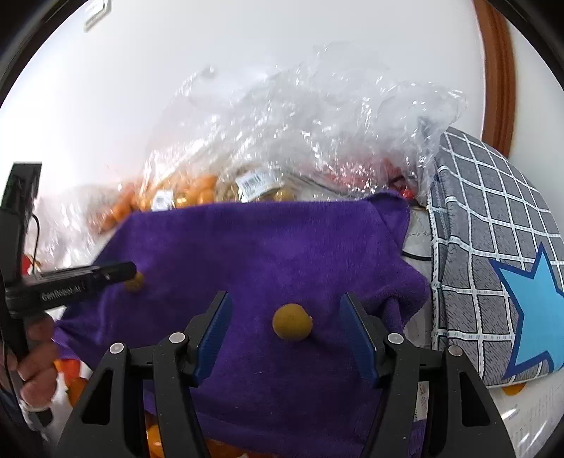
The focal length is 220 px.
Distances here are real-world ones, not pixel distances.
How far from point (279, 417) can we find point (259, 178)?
0.250 metres

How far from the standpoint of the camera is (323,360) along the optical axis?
0.130m

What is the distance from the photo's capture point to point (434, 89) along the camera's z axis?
0.173 meters

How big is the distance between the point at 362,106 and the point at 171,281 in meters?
0.267

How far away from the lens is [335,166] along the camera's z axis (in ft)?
0.797

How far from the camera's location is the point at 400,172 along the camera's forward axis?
0.677ft

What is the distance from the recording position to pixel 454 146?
0.194 m

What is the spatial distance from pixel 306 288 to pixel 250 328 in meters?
0.056

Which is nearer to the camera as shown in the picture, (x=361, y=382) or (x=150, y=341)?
(x=361, y=382)

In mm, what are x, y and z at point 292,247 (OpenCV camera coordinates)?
(6, 7, 212)

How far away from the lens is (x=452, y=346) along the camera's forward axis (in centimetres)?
5.9

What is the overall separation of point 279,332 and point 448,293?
13.2 cm

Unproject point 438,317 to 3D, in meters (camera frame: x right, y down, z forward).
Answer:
(0.111, 0.056, 0.122)

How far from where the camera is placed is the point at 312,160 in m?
0.252

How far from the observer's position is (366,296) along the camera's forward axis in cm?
13.8

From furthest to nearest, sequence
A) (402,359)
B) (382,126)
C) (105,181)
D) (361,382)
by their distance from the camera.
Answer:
(105,181) → (382,126) → (361,382) → (402,359)

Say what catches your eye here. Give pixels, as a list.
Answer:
- grey checked cushion [494, 229]

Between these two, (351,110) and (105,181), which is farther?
(105,181)
